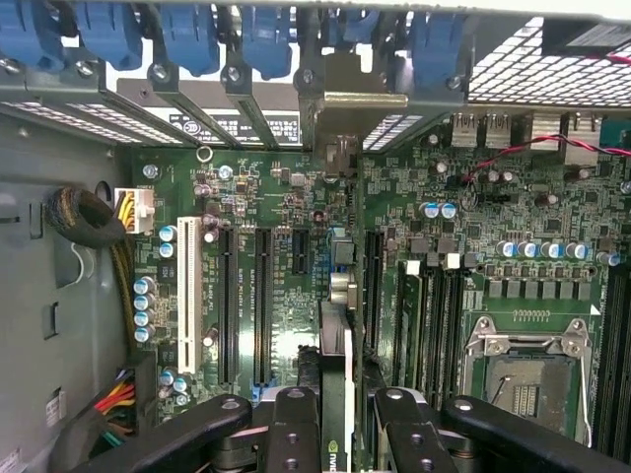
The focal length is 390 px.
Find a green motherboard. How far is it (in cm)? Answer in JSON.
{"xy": [285, 296], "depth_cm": 22.3}
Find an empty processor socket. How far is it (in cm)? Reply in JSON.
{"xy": [523, 370], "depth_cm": 22.7}
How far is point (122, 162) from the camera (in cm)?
21.4
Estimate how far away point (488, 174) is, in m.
0.208
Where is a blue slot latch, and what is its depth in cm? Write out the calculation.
Location: (266, 39)
Opposite edges: (241, 43), (288, 42)
Span in pixels = sqrt((288 - 241)^2 + (43 - 42)^2) = 47 px
True span ≈ 1.1 cm
Distance = focal length * true span / span in pixels = 390 * 1.1 / 47 = 9.1 cm
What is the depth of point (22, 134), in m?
0.141
